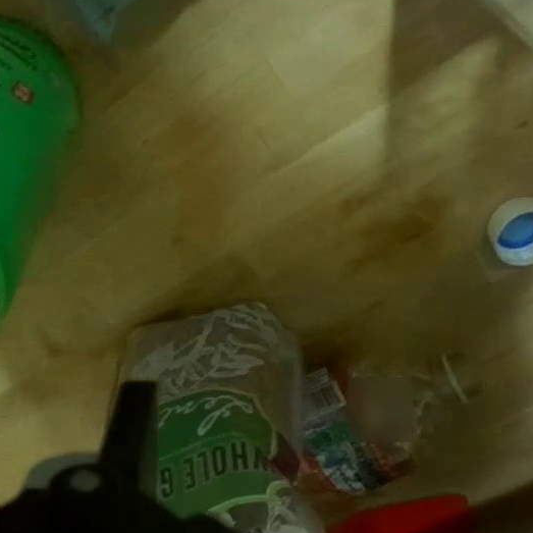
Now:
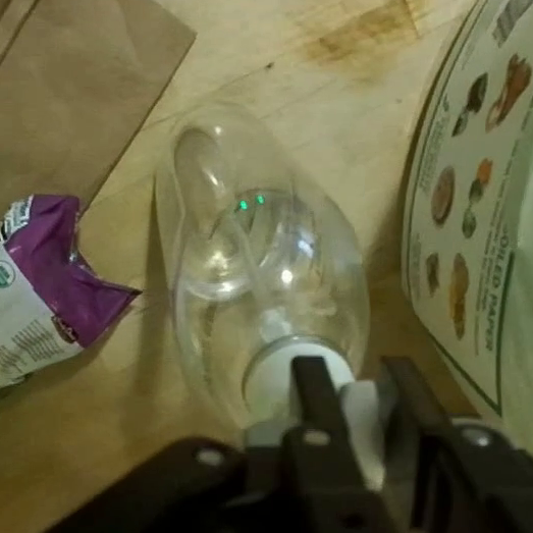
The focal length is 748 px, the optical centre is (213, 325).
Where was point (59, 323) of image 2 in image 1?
out of view
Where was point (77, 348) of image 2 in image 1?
out of view
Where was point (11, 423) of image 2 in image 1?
[203, 30]
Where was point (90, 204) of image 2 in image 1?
out of view
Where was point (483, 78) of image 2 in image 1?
out of view
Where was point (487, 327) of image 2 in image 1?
out of view
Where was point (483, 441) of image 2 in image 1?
on the gripper
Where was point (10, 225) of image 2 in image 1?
out of view
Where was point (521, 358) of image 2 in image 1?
out of view
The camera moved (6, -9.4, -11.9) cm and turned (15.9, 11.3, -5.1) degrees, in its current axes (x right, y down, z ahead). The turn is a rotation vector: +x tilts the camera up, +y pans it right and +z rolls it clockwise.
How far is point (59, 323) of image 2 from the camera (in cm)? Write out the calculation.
Match in image 1: out of view, so can't triangulate
Depth ≈ 36.5 cm
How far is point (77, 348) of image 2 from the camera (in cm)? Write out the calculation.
Match in image 1: out of view, so can't triangulate
Depth ≈ 38.0 cm
